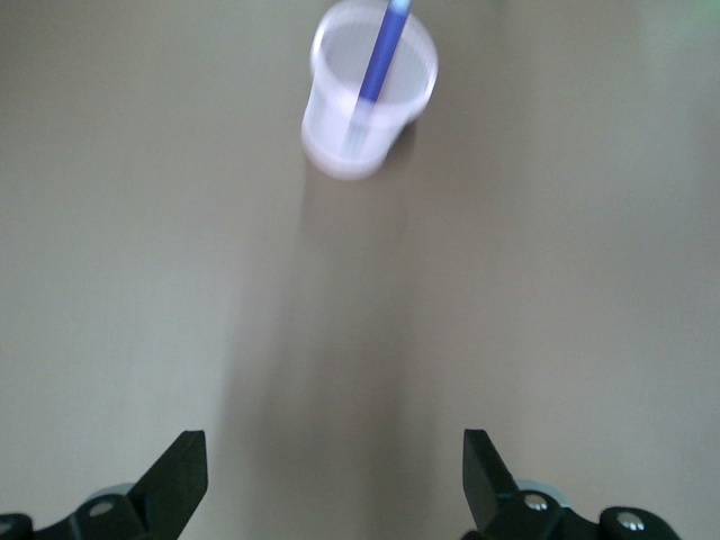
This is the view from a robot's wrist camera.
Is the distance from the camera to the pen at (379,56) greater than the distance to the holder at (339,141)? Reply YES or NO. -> NO
